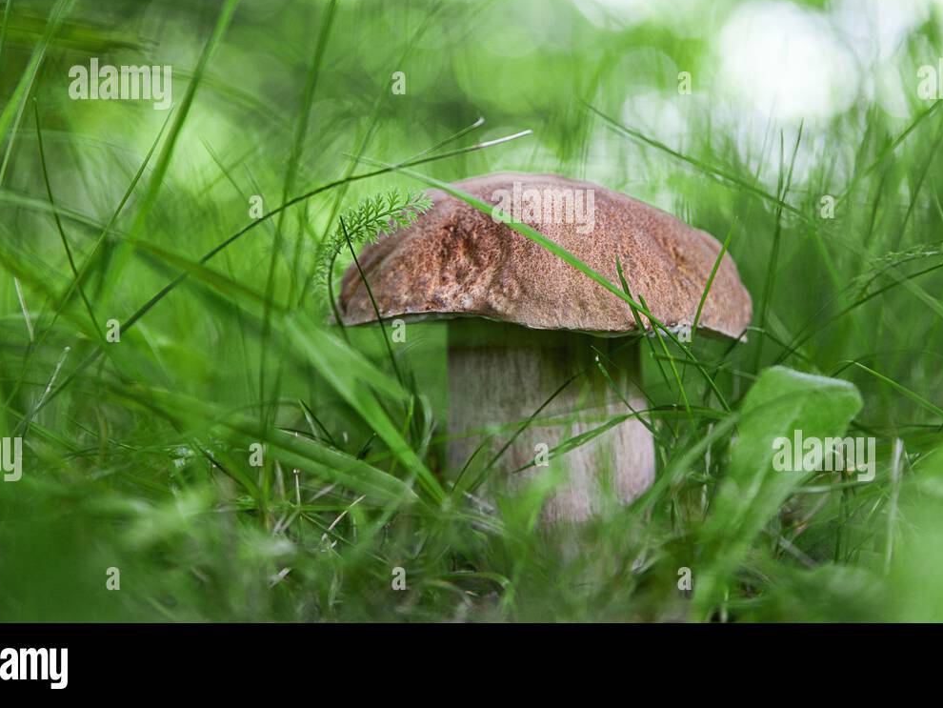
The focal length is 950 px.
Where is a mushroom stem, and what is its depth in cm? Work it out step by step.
Position in the image: (574, 408)
Edge pixels: (451, 352), (653, 480)
Span in the image = sqrt((653 - 451)**2 + (480 - 352)**2) = 239 px
True span ~ 6.8 cm
Depth = focal length * true span / span in the image = 950 * 6.8 / 239 = 27.0 cm
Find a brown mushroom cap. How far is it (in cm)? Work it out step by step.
Position in the image: (538, 277)
Edge pixels: (360, 258), (735, 266)
Span in the image = sqrt((735 - 360)**2 + (266 - 258)**2) = 375 px
True span ~ 10.0 cm
Depth = focal length * true span / span in the image = 950 * 10.0 / 375 = 25.3 cm
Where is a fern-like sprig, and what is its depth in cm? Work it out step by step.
Position in the image: (365, 231)
Edge pixels: (314, 277), (424, 192)
Span in the image = sqrt((424 - 314)**2 + (277 - 192)**2) = 139 px
True span ~ 3.7 cm
Depth = focal length * true span / span in the image = 950 * 3.7 / 139 = 25.3 cm
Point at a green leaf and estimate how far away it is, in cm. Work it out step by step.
Position in the image: (758, 473)
Edge pixels: (694, 609), (815, 376)
Span in the image = sqrt((815 - 694)**2 + (609 - 376)**2) = 263 px
True span ~ 5.9 cm
Depth = focal length * true span / span in the image = 950 * 5.9 / 263 = 21.3 cm
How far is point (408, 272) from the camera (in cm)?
25.1
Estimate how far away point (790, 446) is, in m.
0.216
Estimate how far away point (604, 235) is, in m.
0.253
